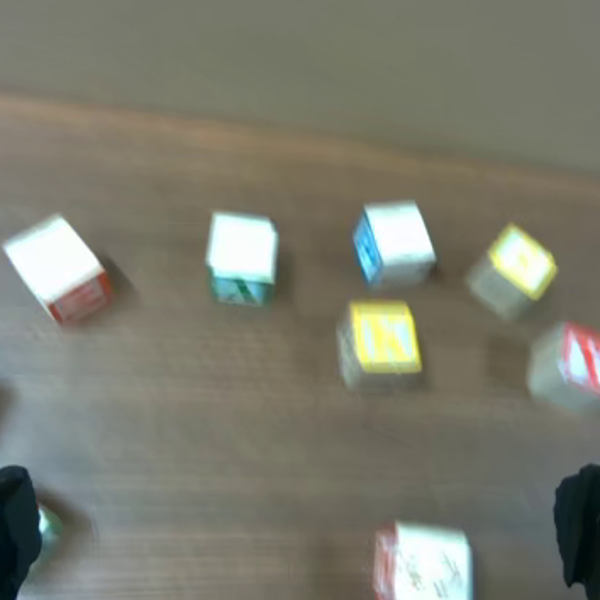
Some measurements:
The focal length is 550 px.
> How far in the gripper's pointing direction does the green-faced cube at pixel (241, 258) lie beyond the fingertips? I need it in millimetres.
178 millimetres.
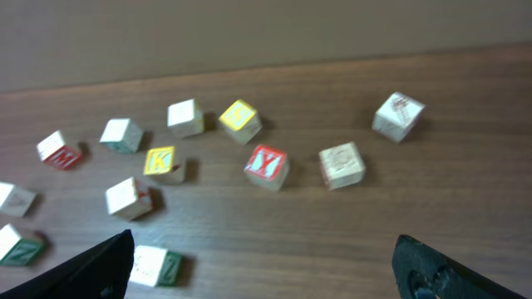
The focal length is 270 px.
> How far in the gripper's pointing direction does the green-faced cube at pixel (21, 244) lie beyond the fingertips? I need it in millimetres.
133 millimetres.
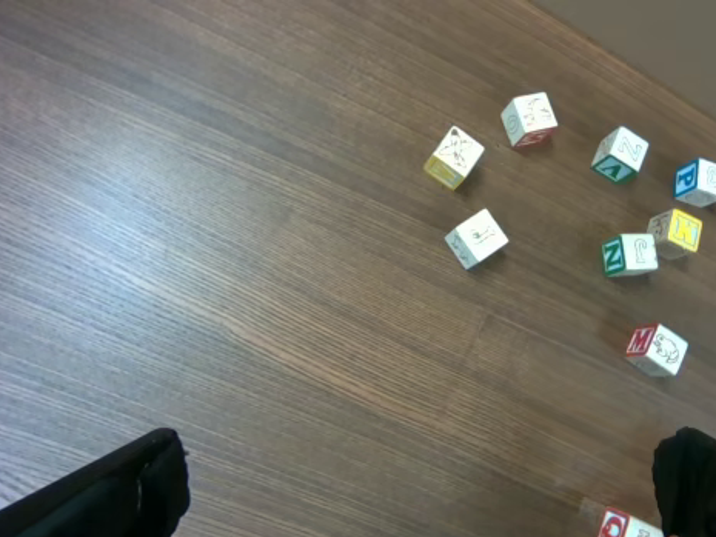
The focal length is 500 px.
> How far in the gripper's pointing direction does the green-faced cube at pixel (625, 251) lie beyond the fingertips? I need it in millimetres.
289 millimetres.
